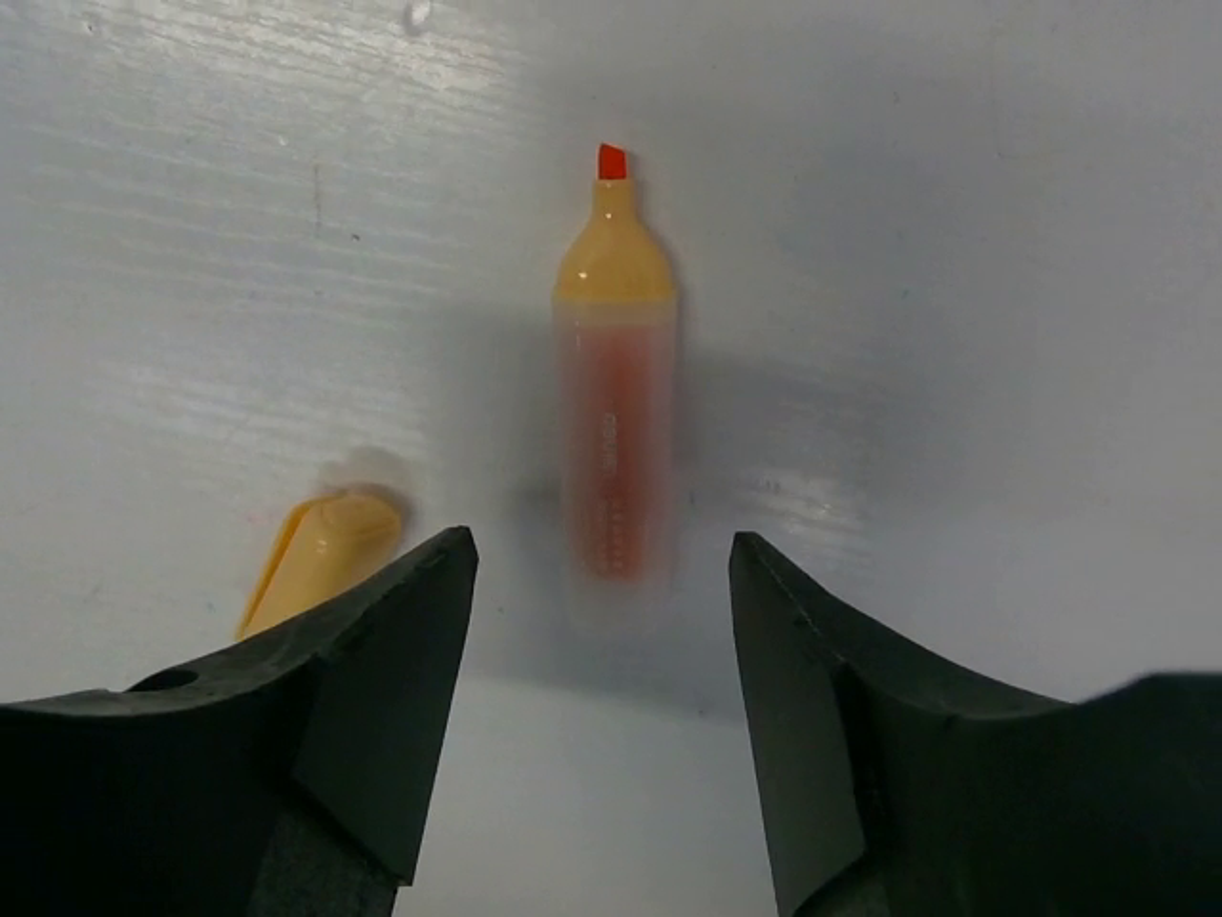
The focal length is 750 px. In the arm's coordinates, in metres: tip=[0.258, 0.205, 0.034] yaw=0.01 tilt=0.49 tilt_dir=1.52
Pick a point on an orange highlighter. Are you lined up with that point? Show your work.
Orange highlighter: at (613, 300)
Spot straight below the gripper: (598, 525)
Offset right in the image ≈ 0.003 m
Offset up in the image ≈ 0.048 m
Image right, in the arm's axes = (cos(yaw), sin(yaw)) = (cos(0.01), sin(0.01)) = (1.000, 0.010)
Image up, in the arm's axes = (-sin(yaw), cos(yaw)) = (-0.010, 1.000)
Move = offset right * image right + offset up * image up = 0.003 * (1.000, 0.010) + 0.048 * (-0.010, 1.000) = (0.003, 0.048) m
Goal = tip + move = (0.258, 0.205) + (0.003, 0.048) = (0.261, 0.253) m
Length of the move = sqrt(0.003^2 + 0.048^2) = 0.048 m
Lined up (within 0.02 m)? 0.048 >= 0.02, so no
